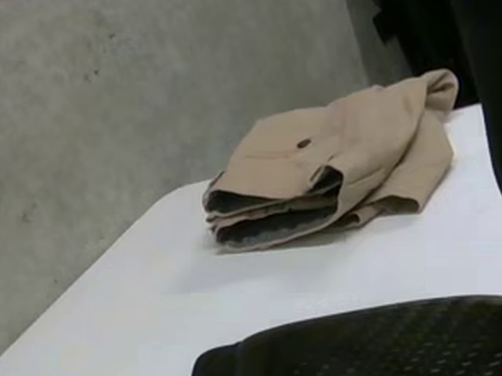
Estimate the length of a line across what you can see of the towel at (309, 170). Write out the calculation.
True span ~ 23.5 cm
Edge pixels: (203, 198), (445, 136)
Span in pixels = sqrt((445 - 203)**2 + (198 - 136)**2) = 250 px
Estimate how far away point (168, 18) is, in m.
1.08
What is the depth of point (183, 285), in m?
0.64
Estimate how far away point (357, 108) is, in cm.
65.1
